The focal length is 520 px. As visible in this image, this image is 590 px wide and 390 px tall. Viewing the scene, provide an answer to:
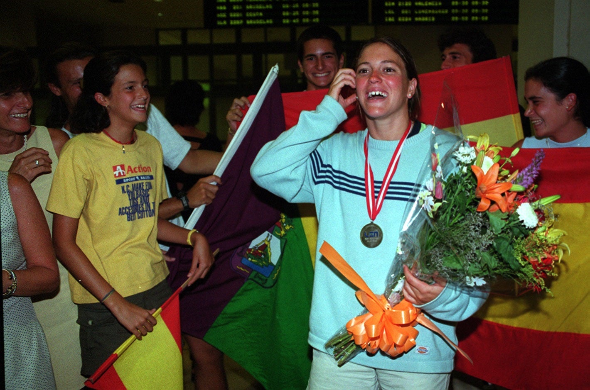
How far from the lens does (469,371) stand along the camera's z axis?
2600mm

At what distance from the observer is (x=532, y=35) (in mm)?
4223

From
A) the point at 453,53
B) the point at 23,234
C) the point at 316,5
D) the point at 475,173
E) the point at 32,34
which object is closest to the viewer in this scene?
the point at 475,173

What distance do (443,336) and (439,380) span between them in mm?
167

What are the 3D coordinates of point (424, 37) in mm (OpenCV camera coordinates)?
(1981, -2400, 7895)

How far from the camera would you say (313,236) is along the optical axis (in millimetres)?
2652

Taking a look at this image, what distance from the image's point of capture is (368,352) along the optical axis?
67.8 inches

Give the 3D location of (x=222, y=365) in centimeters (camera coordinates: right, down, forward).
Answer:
(-37, 86, 261)

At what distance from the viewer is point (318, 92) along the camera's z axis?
106 inches

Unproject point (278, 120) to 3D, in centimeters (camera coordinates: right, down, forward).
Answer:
(-8, -37, 258)

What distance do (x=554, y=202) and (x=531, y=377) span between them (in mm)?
816

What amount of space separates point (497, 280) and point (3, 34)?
27.9 feet

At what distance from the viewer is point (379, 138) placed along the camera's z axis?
1.86 meters

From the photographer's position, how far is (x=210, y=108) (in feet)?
31.6

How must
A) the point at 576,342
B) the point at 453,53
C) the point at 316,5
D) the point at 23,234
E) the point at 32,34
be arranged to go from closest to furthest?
the point at 23,234, the point at 576,342, the point at 453,53, the point at 316,5, the point at 32,34

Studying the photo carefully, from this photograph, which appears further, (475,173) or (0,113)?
(0,113)

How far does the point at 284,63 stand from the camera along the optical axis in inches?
353

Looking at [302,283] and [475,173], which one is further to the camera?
[302,283]

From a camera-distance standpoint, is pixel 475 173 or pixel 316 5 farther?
pixel 316 5

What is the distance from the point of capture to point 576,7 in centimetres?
386

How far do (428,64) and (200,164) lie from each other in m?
6.12

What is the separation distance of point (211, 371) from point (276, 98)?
4.57ft

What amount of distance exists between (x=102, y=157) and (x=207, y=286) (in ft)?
2.82
